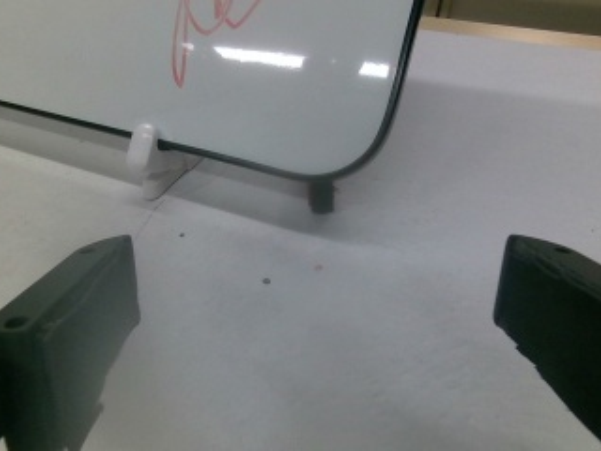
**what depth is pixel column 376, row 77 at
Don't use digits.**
six inches

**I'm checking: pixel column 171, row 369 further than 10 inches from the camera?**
no

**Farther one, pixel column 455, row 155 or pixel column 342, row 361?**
pixel column 455, row 155

